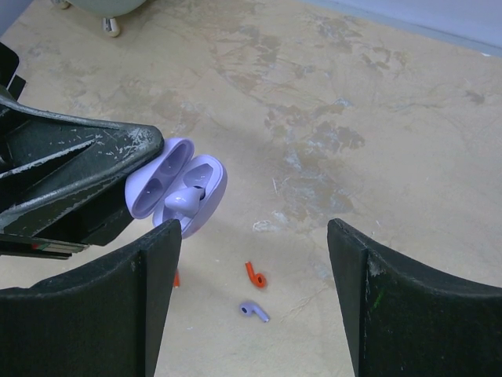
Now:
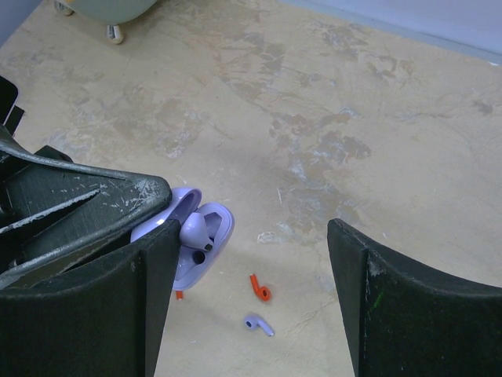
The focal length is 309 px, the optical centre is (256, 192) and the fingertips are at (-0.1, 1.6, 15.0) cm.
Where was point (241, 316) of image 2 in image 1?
[237, 303]
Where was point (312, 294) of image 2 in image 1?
[307, 280]
